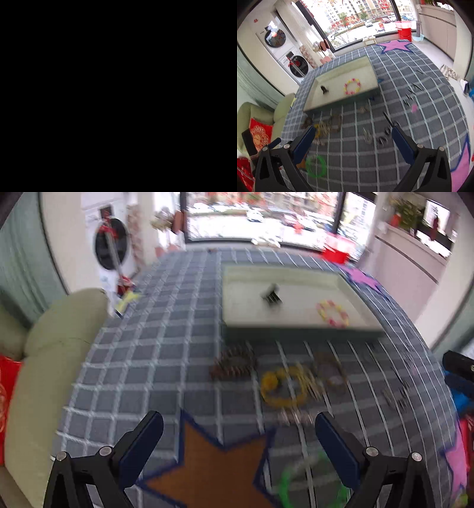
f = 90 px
1. hey which is further back, point [420, 122] or point [314, 70]
[A] point [314, 70]
[B] point [420, 122]
A
2. how far away is point [370, 43] from point [314, 70]
[A] 1.558 m
[B] 0.764 m
A
3. From the camera, how far is point [351, 73]?
[A] 0.537 m
[B] 0.370 m
[C] 0.255 m
B
4. Is it point [370, 43] or point [424, 132] that's closer to the camera?
[A] point [424, 132]
[B] point [370, 43]
A
5. Camera-to-point [411, 109] range?
[A] 0.188 m
[B] 0.112 m
[C] 0.040 m
[D] 0.067 m
A
